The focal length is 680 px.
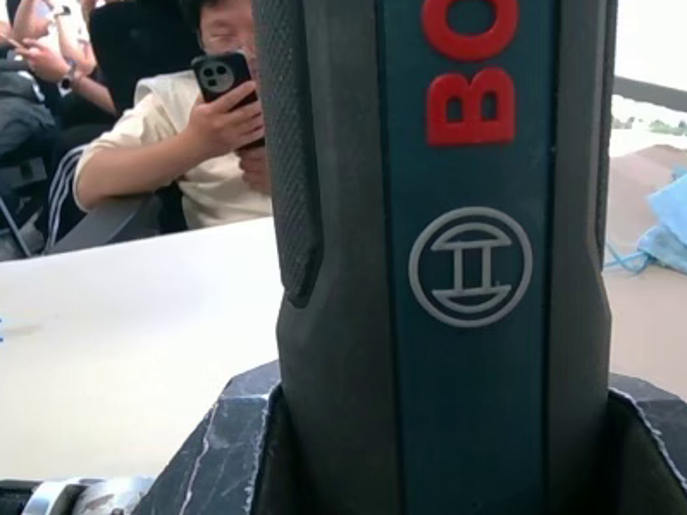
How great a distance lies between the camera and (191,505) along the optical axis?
62 mm

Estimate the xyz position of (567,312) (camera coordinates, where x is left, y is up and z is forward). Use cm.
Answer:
(-2.2, -0.5, 6.4)

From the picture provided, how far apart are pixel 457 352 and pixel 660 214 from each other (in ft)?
1.78

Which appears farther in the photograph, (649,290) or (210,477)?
(649,290)

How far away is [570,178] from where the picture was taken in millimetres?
63

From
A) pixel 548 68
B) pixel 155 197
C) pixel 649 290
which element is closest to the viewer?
pixel 548 68

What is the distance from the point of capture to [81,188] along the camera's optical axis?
3.481ft

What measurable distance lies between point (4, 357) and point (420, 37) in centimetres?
49.1

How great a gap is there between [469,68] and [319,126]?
0.048ft

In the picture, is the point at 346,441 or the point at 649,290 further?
the point at 649,290

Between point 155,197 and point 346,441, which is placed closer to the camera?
point 346,441

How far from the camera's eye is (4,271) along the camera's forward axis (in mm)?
602

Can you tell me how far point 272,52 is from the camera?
0.07 metres

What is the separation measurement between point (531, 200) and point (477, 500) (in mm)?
32

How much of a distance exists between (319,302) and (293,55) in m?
0.02

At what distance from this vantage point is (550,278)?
6.3 cm

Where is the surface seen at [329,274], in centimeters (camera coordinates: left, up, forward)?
(0.1, -0.2, 6.5)

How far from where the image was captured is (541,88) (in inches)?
2.38

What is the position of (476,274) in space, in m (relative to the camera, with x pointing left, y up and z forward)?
(-0.012, -0.002, 0.062)

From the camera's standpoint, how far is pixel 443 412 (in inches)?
2.59

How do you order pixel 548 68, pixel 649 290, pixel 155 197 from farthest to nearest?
pixel 155 197 > pixel 649 290 > pixel 548 68

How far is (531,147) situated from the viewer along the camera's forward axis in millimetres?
61
